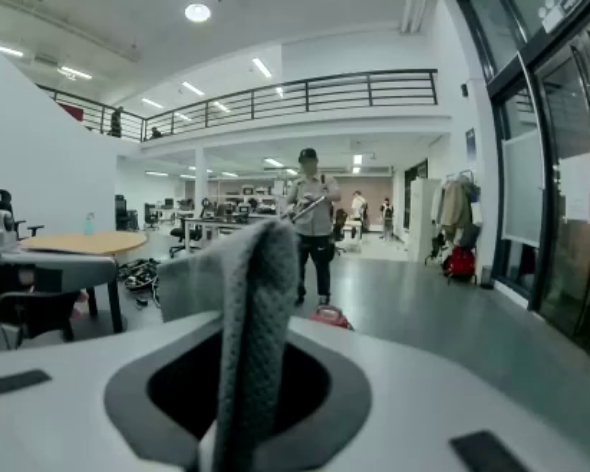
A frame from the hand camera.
1. What distance is there between the spot at column 427, row 342 and the spot at column 188, row 237 in metres? Just the number.
3.30
2. Depth check: which is nearer the camera, the spot at column 88, row 155 or the spot at column 365, row 46?
spot at column 88, row 155
3. how far away is the spot at column 439, row 188 from the camera in this shot
(in metres) Just the number.
3.47
4. Depth of the spot at column 343, row 301 from the viewer in metres? Just the number.
2.54
5. whether the spot at column 427, row 185 is farther from the viewer than the spot at column 188, row 237
(Y/N)
Y
6. Estimate the camera's range to the spot at column 427, row 342. (in metres) Just the number.
1.73
